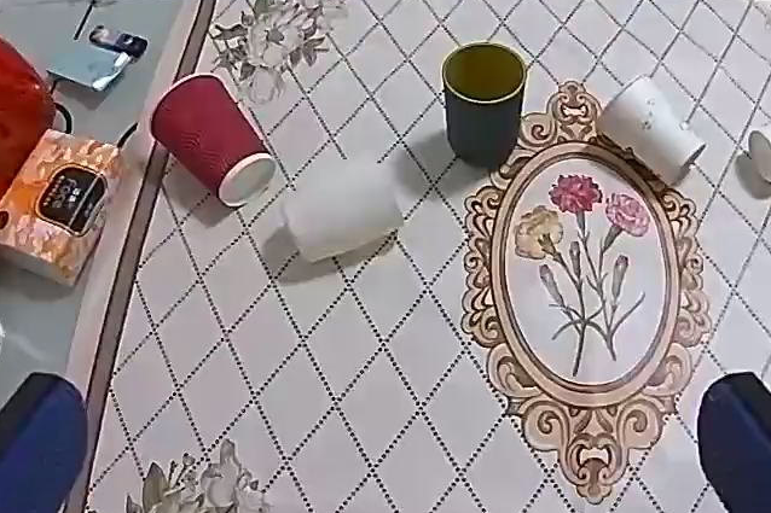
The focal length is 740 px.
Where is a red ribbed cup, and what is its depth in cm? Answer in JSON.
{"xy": [213, 139], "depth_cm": 64.7}
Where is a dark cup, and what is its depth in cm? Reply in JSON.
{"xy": [485, 103], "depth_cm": 60.2}
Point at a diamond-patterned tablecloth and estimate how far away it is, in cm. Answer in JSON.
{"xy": [386, 426], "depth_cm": 54.7}
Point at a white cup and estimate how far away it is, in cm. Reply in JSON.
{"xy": [343, 211], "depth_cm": 61.2}
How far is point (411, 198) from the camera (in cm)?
67.3
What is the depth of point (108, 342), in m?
0.606
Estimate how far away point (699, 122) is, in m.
0.695
